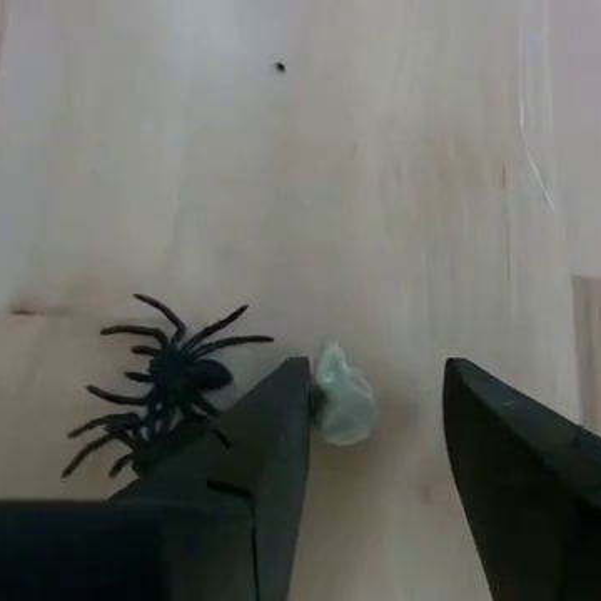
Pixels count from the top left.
tool tip to the black spider, distance please
No need to be exact.
4 centimetres
How do I reposition the tool tip sideways and up or down so it's aimed at the small pale trinket? No need to be exact.
left 1 centimetre, then down 0 centimetres
Estimate the camera's range to the small pale trinket. No need to be exact.
11 centimetres
